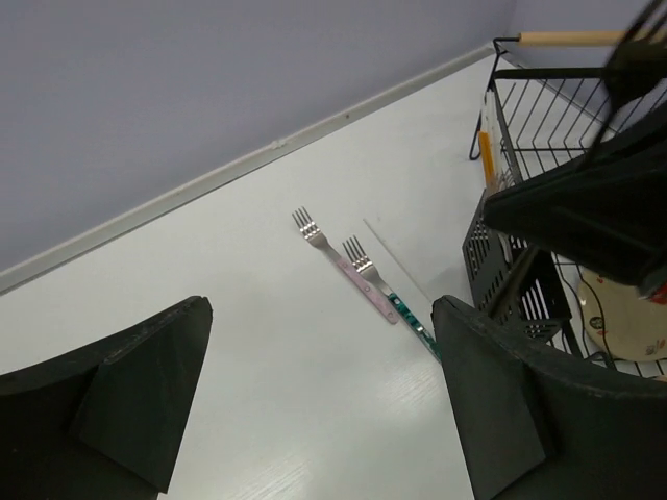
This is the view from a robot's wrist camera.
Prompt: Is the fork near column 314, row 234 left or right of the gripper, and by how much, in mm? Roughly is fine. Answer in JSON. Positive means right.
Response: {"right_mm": -26}

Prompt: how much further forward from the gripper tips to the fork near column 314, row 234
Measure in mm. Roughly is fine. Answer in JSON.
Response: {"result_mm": 318}

